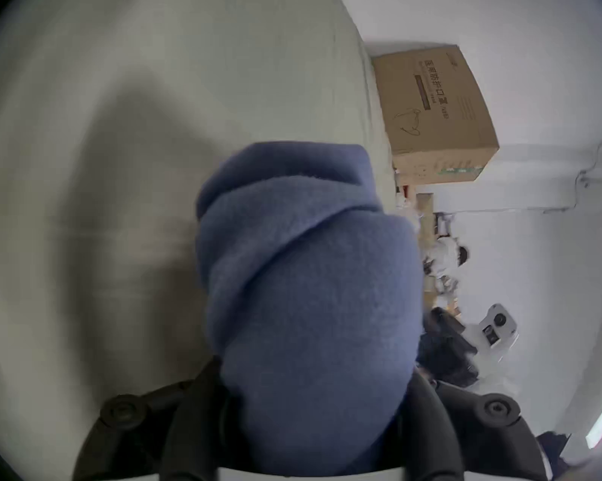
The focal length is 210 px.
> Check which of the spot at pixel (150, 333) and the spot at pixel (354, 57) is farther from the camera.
the spot at pixel (354, 57)
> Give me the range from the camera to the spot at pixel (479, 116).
58.8 cm
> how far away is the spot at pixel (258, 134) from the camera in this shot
12.2 cm
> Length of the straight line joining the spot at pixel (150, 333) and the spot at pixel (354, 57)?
63.8 cm
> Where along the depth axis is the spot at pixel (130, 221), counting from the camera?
6.3 cm
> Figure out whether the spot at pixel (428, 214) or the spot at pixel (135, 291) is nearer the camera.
the spot at pixel (135, 291)
